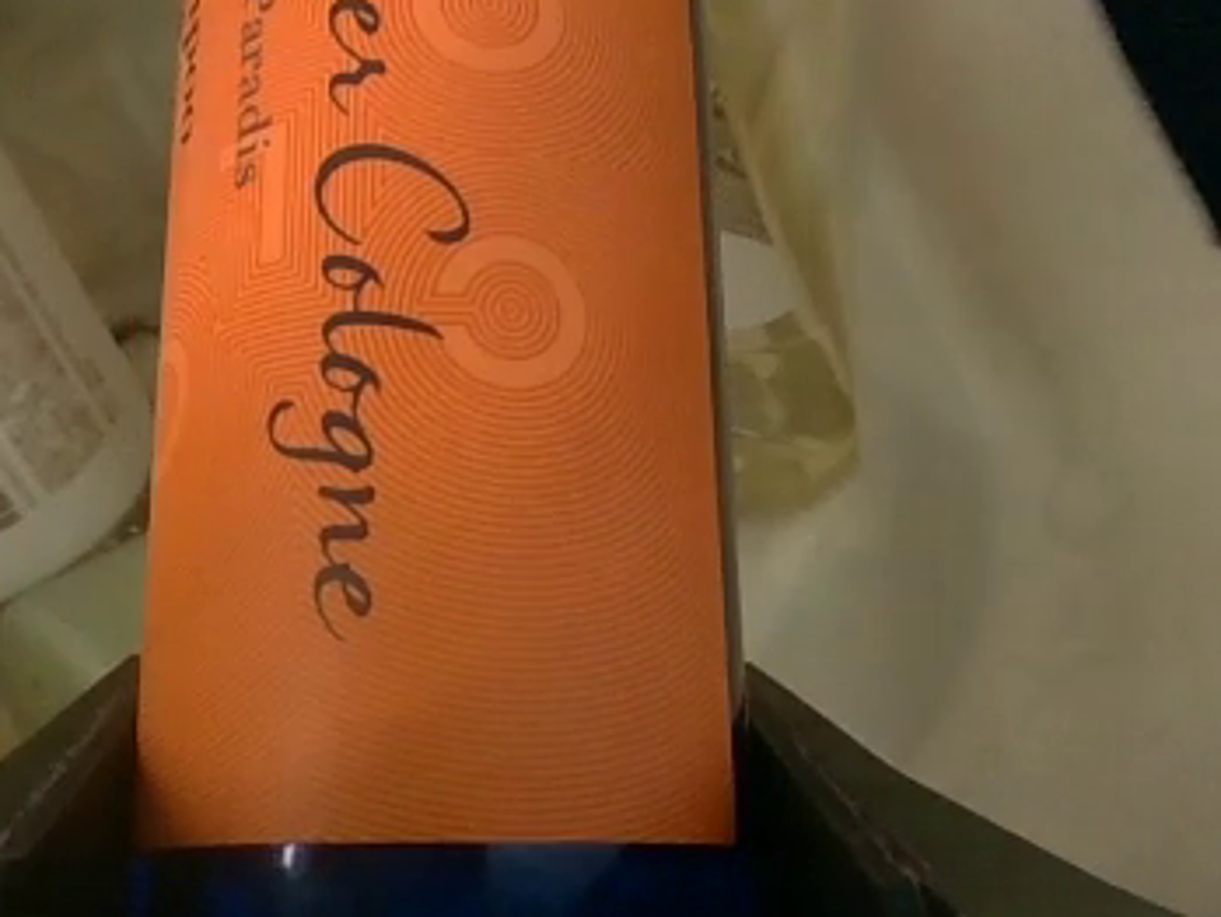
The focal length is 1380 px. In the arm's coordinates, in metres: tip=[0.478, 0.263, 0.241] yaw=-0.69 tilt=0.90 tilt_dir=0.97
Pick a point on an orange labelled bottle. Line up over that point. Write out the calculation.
Orange labelled bottle: at (439, 666)
Spot straight below the gripper: (442, 686)
Gap right in the image: about 0.006 m
Gap up in the image: about 0.006 m
Image right, in the arm's axes = (cos(yaw), sin(yaw)) = (cos(-0.69), sin(-0.69)) = (0.771, -0.637)
Image up, in the arm's axes = (-sin(yaw), cos(yaw)) = (0.637, 0.771)
Move = gap right * image right + gap up * image up = 0.006 * (0.771, -0.637) + 0.006 * (0.637, 0.771) = (0.008, 0.001) m
Target = tip + move = (0.478, 0.263) + (0.008, 0.001) = (0.486, 0.264) m
Distance to move = sqrt(0.008^2 + 0.001^2) = 0.008 m
Already lined up (within 0.02 m)? 0.008 < 0.02, so yes
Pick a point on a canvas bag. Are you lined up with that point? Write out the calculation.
Canvas bag: at (1156, 572)
Spot straight below the gripper: (442, 686)
Gap right in the image: about 0.090 m
Gap up in the image: about 0.011 m
Image right, in the arm's axes = (cos(yaw), sin(yaw)) = (cos(-0.69), sin(-0.69)) = (0.771, -0.637)
Image up, in the arm's axes = (-sin(yaw), cos(yaw)) = (0.637, 0.771)
Move = gap right * image right + gap up * image up = 0.090 * (0.771, -0.637) + 0.011 * (0.637, 0.771) = (0.076, -0.049) m
Target = tip + move = (0.478, 0.263) + (0.076, -0.049) = (0.554, 0.214) m
Distance to move = sqrt(0.076^2 + (-0.049)^2) = 0.090 m
Lined up (within 0.02 m)? 0.090 >= 0.02, so no
